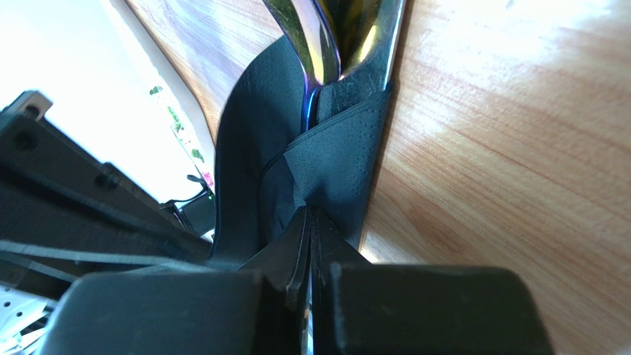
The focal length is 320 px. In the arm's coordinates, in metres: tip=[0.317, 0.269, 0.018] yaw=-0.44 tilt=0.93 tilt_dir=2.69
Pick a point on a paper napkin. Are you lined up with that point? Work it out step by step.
Paper napkin: at (333, 163)
Going straight down, the gripper lands at: (323, 204)
Gap right in the image ≈ 0.014 m
Gap up in the image ≈ 0.045 m
Image right, in the arm's axes = (cos(yaw), sin(yaw)) = (cos(-0.44), sin(-0.44)) = (0.905, -0.426)
Image up, in the arm's axes = (-sin(yaw), cos(yaw)) = (0.426, 0.905)
Move = gap right · image right + gap up · image up = 0.014 · (0.905, -0.426) + 0.045 · (0.426, 0.905) = (0.032, 0.035) m
Goal = tip + move = (0.317, 0.269) + (0.032, 0.035) = (0.349, 0.304) m
Distance to move = √(0.032² + 0.035²) = 0.047 m
Lined up (within 0.02 m)? 0.047 ≥ 0.02, so no
